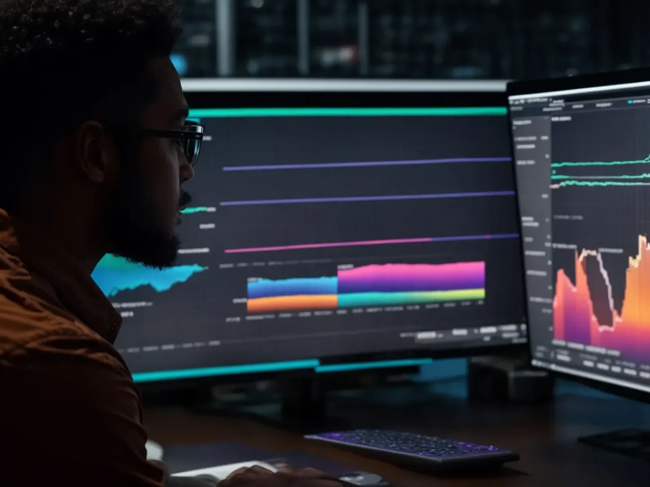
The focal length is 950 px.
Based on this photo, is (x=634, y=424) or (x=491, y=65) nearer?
(x=634, y=424)

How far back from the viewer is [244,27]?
9.97 feet

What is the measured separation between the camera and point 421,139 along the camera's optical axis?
5.45 ft

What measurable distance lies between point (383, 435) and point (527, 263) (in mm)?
417

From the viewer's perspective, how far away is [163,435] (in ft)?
4.94

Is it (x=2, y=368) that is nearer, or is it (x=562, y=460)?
(x=2, y=368)

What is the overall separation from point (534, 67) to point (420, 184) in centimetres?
150

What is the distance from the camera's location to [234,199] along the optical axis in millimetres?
1555

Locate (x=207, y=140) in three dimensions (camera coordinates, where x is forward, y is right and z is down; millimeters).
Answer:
(1536, -190, -167)

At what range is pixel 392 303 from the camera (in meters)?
1.64

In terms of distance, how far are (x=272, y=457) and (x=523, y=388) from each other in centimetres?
57

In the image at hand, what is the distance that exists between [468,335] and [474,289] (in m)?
0.08

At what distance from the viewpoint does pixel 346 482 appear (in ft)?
3.98

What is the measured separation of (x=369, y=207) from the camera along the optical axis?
1634 mm

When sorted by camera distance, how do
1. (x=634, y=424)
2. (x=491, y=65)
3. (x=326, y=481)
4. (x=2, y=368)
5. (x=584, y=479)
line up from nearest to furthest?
(x=2, y=368) → (x=326, y=481) → (x=584, y=479) → (x=634, y=424) → (x=491, y=65)

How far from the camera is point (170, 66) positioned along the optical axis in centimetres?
108

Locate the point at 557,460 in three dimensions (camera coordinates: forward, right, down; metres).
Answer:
(1.35, 0.33, 0.31)

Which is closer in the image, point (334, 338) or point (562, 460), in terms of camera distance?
point (562, 460)

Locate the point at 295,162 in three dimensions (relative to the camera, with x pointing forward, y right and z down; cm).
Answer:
(158, -5, -14)

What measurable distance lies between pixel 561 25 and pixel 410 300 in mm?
1588

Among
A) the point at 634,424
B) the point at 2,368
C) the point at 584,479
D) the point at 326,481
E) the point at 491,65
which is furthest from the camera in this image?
the point at 491,65

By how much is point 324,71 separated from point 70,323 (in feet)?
3.23

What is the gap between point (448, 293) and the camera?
65.9 inches
